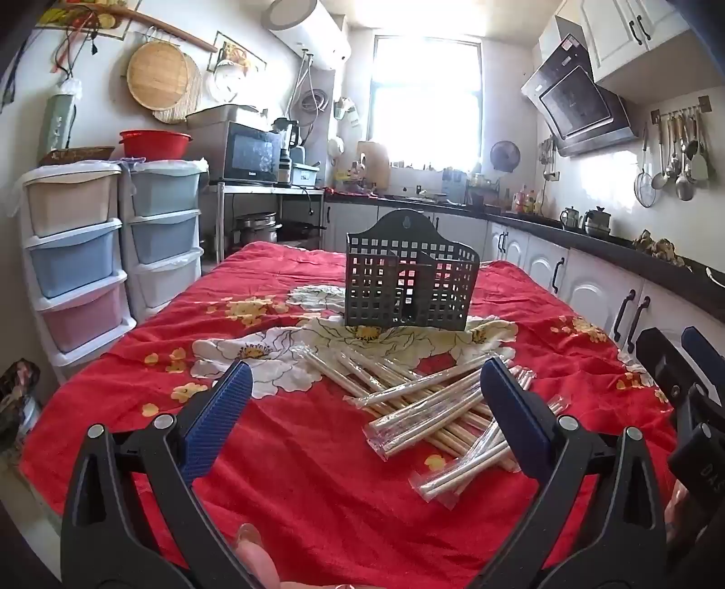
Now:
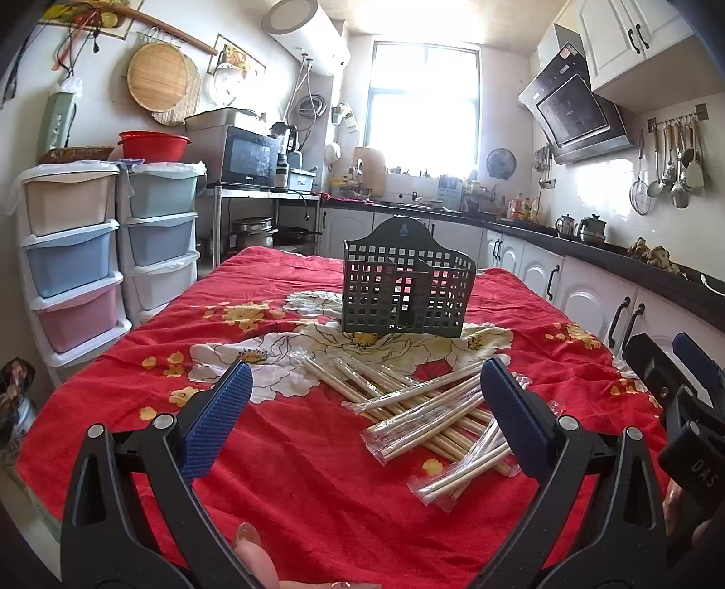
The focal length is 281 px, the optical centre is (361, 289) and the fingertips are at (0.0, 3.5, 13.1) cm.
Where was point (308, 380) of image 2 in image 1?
[311, 374]
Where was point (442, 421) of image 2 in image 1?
[445, 415]
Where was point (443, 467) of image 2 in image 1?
[446, 462]
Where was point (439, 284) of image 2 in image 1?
[442, 277]
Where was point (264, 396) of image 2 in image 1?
[266, 391]
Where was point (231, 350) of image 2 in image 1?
[233, 346]
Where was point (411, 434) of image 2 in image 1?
[414, 429]
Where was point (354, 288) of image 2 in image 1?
[356, 281]
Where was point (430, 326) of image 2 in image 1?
[434, 319]
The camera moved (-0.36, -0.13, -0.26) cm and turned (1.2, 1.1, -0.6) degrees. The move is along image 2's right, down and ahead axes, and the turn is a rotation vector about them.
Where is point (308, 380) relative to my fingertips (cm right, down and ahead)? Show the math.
In image 1: (311, 374)
Lens distortion: small
Corrected for the turn = (311, 374) rotated by (-1.2, -1.1, 0.6) degrees = (304, 380)
Parallax in x = 304 − 308 = -4 px, too small to triangulate
Depth ≈ 26.8 cm
Right of the camera ≈ -5.3 cm
Down from the camera ≈ 9.2 cm
From the fingertips = (right, down, depth) − fingertips = (-5.3, 9.2, 26.8) − (0.0, 3.5, 13.1) = (-5.3, 5.7, 13.7) cm
Between the fingers? no
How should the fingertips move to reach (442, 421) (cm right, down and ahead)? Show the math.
In image 1: (445, 415)
Lens distortion: too large to triangulate
Depth ≈ 21.1 cm
Right of the camera ≈ 6.8 cm
Down from the camera ≈ 11.2 cm
From the fingertips = (right, down, depth) − fingertips = (6.8, 11.2, 21.1) − (0.0, 3.5, 13.1) = (6.8, 7.7, 8.0) cm
Between the fingers? no
